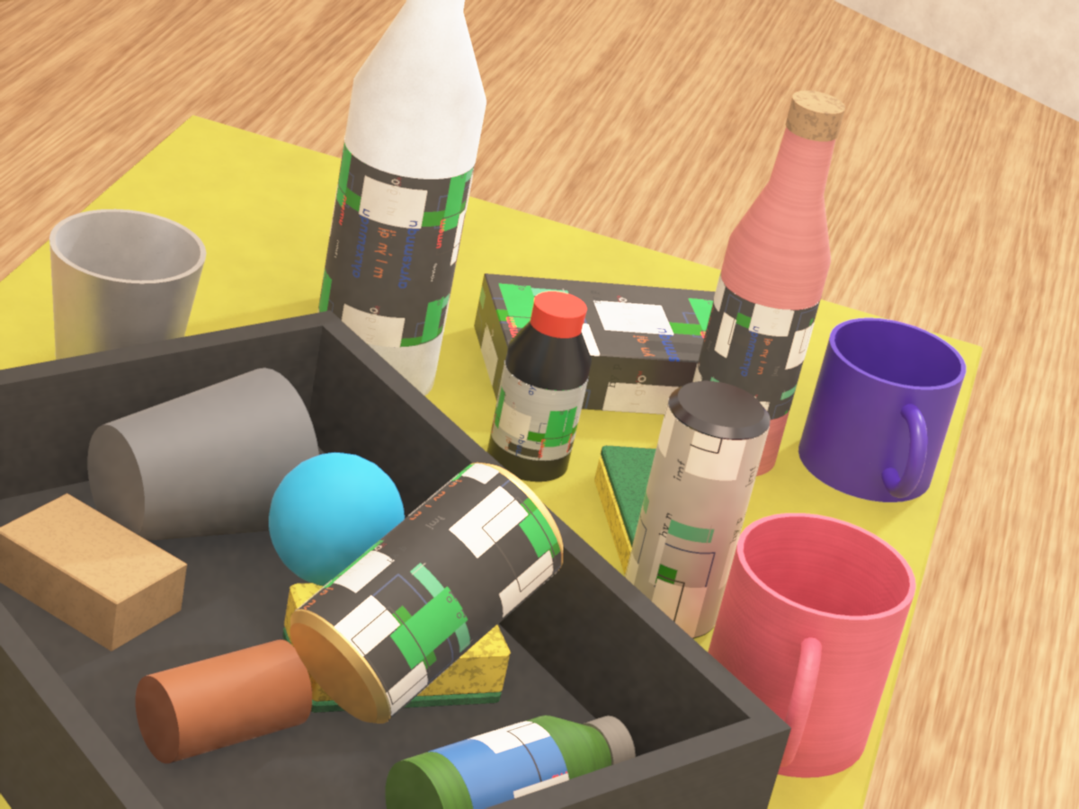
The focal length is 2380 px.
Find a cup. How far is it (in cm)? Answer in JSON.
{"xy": [119, 303], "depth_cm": 127.6}
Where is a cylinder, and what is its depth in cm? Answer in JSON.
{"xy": [222, 701], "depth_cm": 108.8}
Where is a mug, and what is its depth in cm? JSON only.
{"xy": [879, 417], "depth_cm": 139.2}
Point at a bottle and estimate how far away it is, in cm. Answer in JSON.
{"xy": [542, 390], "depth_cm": 133.8}
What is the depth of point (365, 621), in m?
1.07
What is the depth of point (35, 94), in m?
3.55
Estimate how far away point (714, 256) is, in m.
3.50
